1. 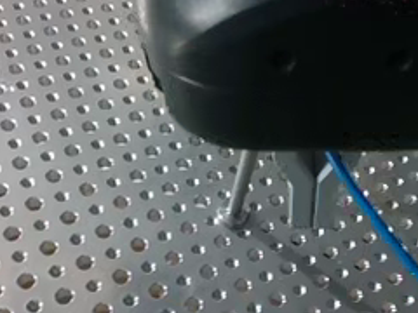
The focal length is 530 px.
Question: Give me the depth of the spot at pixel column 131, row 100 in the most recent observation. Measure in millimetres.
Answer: 353 millimeters

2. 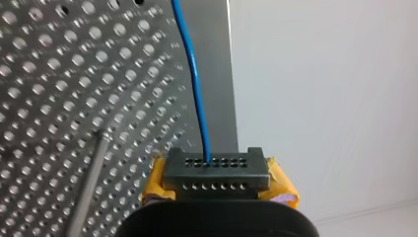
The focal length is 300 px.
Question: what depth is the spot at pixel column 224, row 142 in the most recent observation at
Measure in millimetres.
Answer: 311 millimeters

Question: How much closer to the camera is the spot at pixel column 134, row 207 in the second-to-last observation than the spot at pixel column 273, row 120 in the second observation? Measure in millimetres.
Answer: 736 millimeters

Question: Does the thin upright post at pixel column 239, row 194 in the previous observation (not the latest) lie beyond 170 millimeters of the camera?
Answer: Yes

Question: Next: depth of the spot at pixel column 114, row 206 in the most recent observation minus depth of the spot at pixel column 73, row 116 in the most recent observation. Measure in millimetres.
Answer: 54 millimeters

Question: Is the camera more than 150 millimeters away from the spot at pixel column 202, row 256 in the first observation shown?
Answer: Yes

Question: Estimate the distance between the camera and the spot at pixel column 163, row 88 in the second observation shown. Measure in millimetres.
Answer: 274 millimeters

